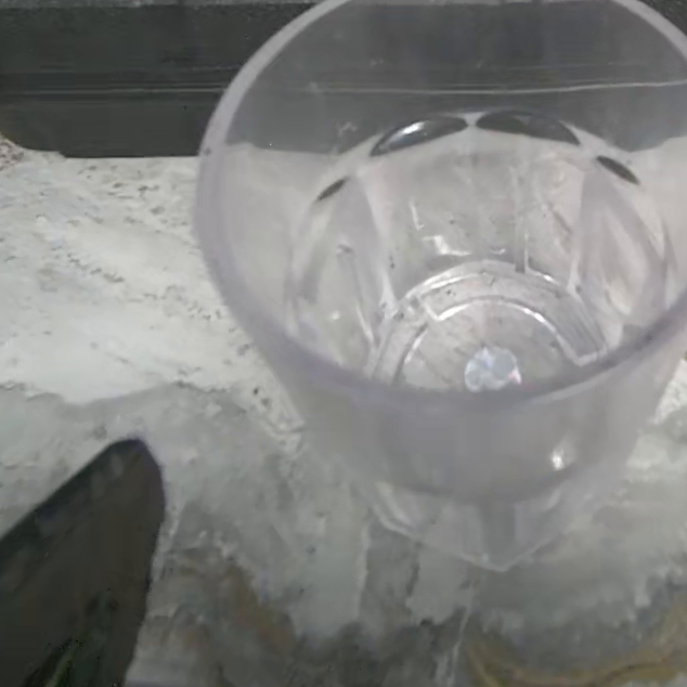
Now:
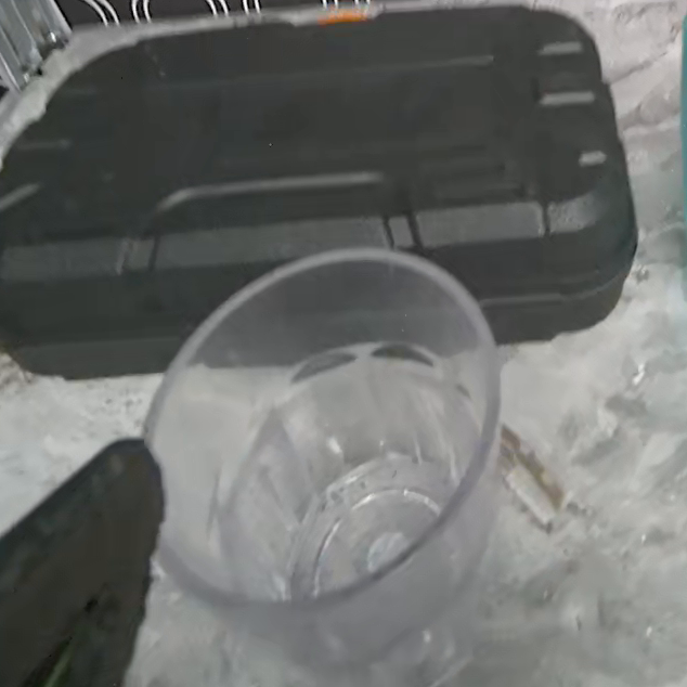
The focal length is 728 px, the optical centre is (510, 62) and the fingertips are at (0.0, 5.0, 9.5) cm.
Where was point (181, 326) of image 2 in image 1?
[223, 73]
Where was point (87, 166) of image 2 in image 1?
out of view
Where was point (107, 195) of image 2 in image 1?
out of view
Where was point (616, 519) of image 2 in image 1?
out of view
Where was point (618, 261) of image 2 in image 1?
out of view
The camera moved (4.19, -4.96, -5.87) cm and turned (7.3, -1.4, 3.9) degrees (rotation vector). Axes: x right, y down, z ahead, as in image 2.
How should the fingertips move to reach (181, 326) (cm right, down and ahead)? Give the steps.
Same point in image 1: (223, 73)
Lens distortion: small, but non-square pixels can throw off triangulation
Estimated depth ≈ 25.6 cm
Right of the camera ≈ -11.6 cm
Down from the camera ≈ 8.7 cm
Offset = (right, down, depth) - fingertips = (-11.6, 8.7, 25.6) - (0.0, 5.0, 9.5) = (-11.6, 3.7, 16.1) cm
Is that point where the fingertips would close? no
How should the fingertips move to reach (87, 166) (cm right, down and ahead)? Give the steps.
Same point in image 1: out of view, so can't triangulate
Estimated depth ≈ 27.7 cm
Right of the camera ≈ -16.1 cm
Down from the camera ≈ 3.7 cm
Offset = (right, down, depth) - fingertips = (-16.1, 3.7, 27.7) - (0.0, 5.0, 9.5) = (-16.1, -1.3, 18.2) cm
Is that point where the fingertips would close? no
